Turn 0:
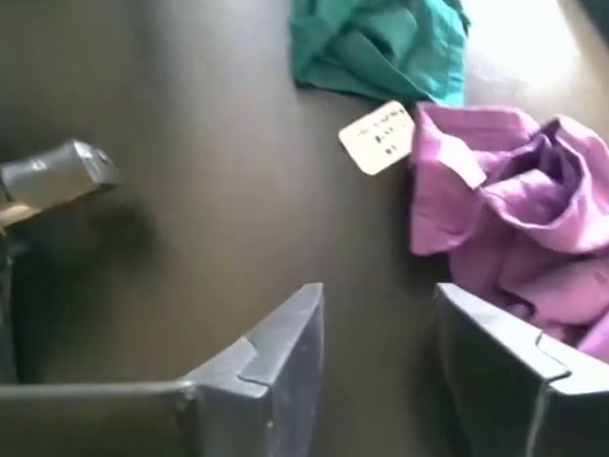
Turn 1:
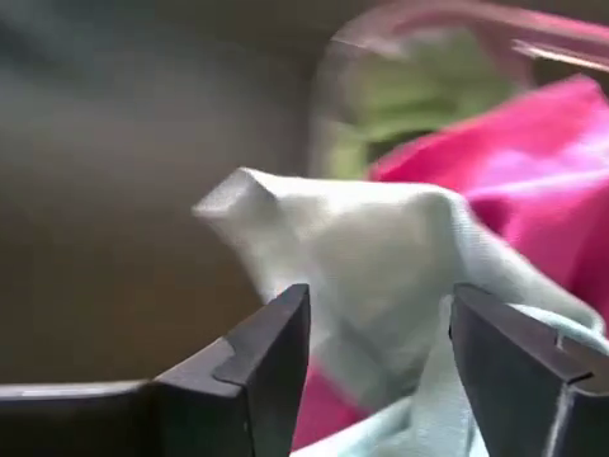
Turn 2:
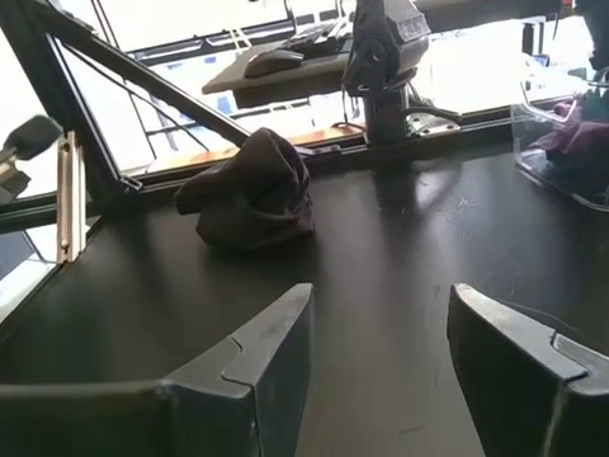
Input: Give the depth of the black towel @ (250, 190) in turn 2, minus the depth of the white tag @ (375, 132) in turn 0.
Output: 8.2 cm
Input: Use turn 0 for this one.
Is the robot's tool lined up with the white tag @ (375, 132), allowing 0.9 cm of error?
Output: no
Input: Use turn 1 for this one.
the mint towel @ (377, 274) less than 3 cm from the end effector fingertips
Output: yes
